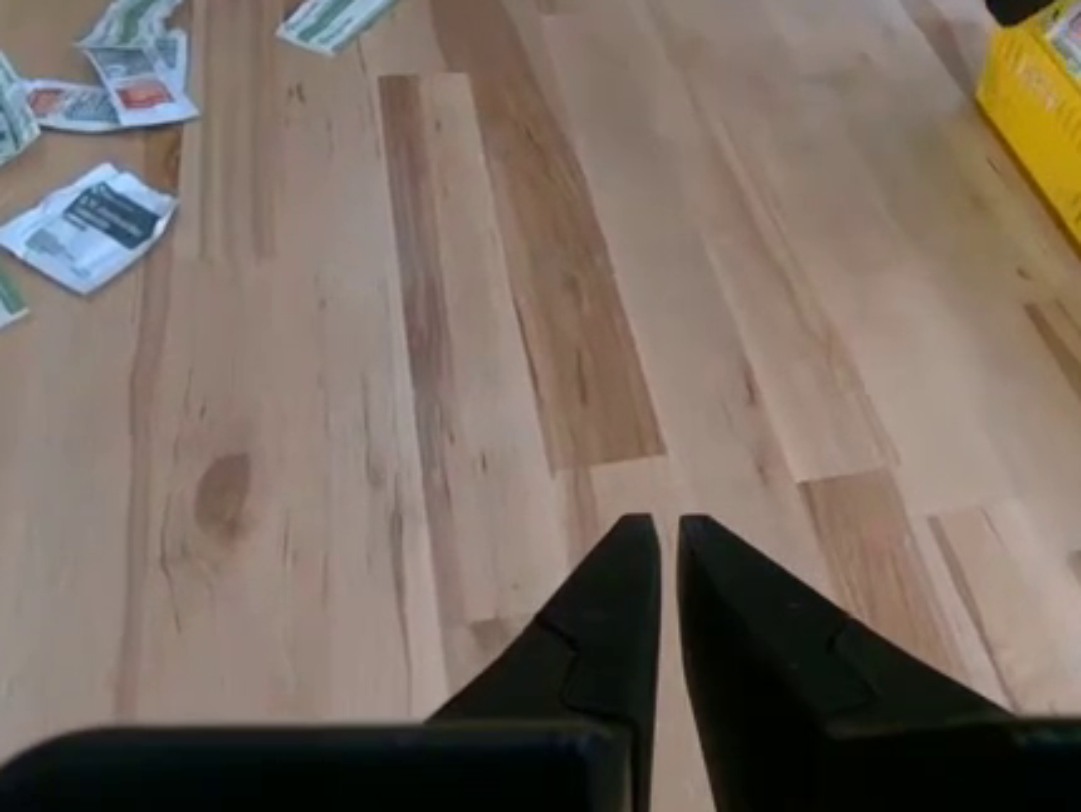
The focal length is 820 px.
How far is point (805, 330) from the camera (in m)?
0.34
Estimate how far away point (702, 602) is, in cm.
8.7
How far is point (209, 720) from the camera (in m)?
0.23
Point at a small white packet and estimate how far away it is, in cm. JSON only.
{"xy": [99, 219], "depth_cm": 32.6}
